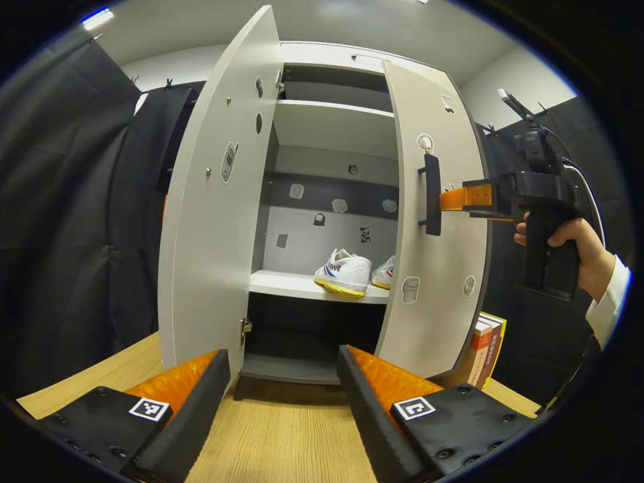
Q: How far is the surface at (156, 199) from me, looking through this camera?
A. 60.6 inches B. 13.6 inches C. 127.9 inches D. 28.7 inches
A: D
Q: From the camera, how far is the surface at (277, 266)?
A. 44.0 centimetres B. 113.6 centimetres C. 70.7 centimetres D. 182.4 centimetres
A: C
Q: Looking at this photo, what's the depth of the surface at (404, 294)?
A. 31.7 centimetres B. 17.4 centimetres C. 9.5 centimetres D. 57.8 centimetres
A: A
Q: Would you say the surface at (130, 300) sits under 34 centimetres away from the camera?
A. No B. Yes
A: A
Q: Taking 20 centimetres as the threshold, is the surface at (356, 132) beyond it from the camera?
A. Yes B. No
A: A
